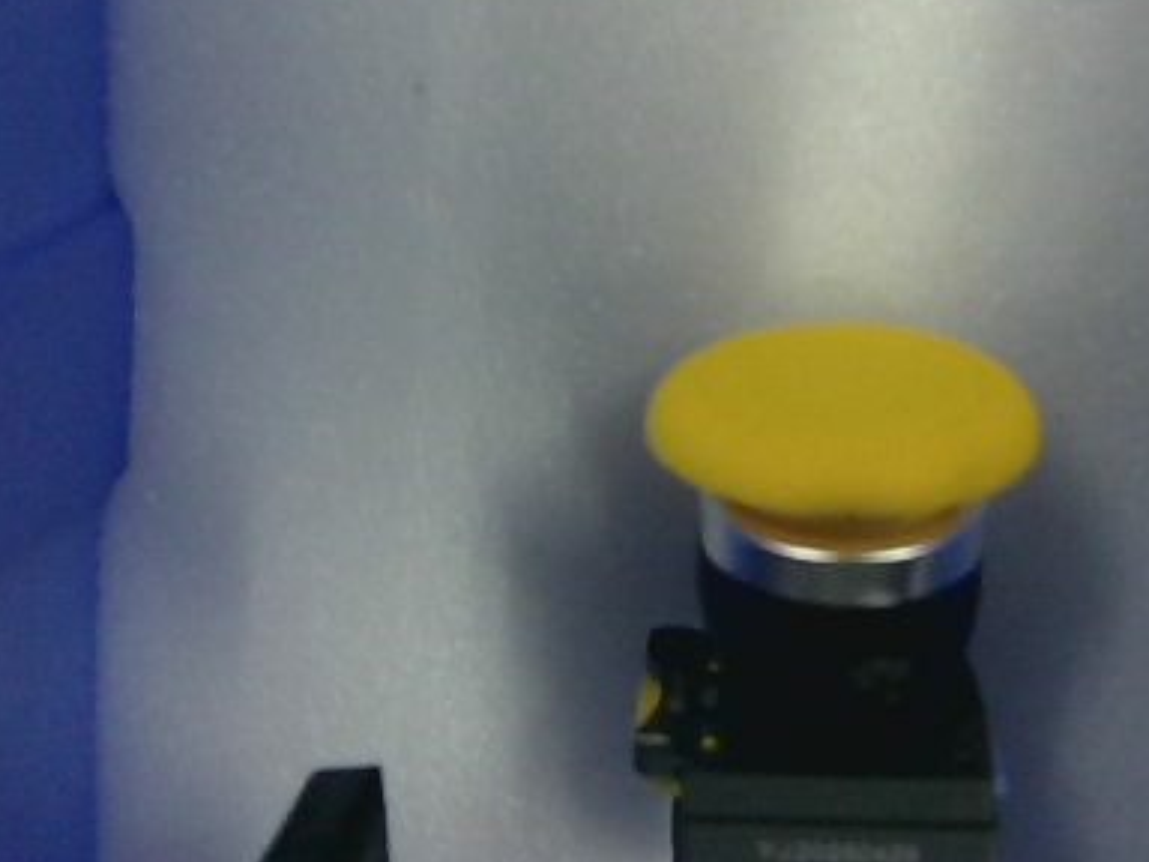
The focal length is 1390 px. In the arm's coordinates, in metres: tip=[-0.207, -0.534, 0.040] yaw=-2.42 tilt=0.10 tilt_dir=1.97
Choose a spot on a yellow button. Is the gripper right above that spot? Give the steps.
Yellow button: pixel (803, 420)
Spot straight below the gripper: (802, 794)
Error right in the image ≈ 0.000 m
Error up in the image ≈ 0.048 m
Image right, in the arm's axes = (cos(yaw), sin(yaw)) = (cos(-2.42), sin(-2.42)) = (-0.751, -0.661)
Image up, in the arm's axes = (-sin(yaw), cos(yaw)) = (0.661, -0.751)
Move = error right × image right + error up × image up = 0.000 × (-0.751, -0.661) + 0.048 × (0.661, -0.751) = (0.032, -0.036) m
Target = tip + move = (-0.207, -0.534) + (0.032, -0.036) = (-0.175, -0.570) m
Length of the move = √(0.032² + (-0.036)²) = 0.048 m
Lined up (within 0.02 m)? 0.048 ≥ 0.02, so no
